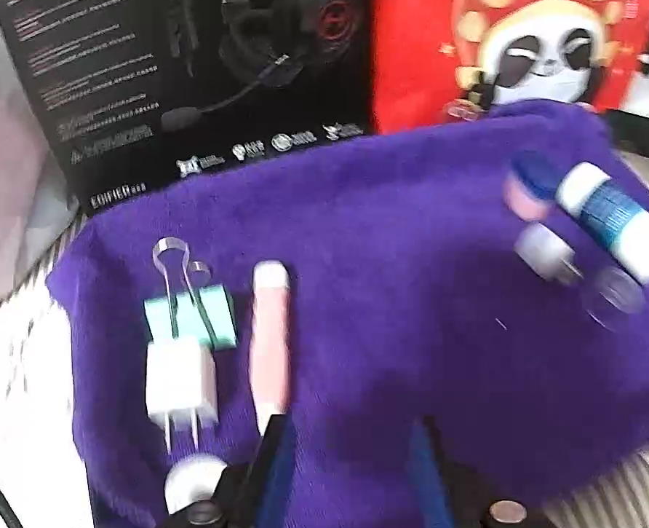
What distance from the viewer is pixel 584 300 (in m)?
0.213

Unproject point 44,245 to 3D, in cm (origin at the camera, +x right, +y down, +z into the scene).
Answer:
(-19.2, -1.7, 26.3)

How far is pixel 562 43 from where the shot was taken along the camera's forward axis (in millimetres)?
250

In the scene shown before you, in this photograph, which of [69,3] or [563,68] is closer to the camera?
[69,3]

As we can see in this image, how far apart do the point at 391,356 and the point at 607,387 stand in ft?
0.363

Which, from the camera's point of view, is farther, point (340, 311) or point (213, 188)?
point (213, 188)

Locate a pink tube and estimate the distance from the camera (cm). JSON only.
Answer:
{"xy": [268, 340], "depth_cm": 19.9}

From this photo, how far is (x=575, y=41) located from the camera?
251 mm

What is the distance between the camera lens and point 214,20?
0.700 feet

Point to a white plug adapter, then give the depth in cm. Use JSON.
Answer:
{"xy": [181, 384], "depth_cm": 17.2}

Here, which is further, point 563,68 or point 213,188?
point 563,68

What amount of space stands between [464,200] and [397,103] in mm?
77

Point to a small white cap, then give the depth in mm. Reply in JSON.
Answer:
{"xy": [194, 482], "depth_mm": 142}

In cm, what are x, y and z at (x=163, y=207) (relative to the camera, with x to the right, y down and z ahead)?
(-8.9, -3.3, 23.5)

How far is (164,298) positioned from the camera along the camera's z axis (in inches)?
8.95

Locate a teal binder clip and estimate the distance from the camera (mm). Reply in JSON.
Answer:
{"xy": [190, 311], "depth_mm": 204}

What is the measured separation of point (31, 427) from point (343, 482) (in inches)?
6.70

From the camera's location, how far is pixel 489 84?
26.5 centimetres

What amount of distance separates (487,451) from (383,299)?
0.293ft

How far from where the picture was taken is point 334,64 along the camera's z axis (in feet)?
0.841

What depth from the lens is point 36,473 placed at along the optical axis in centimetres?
17.6
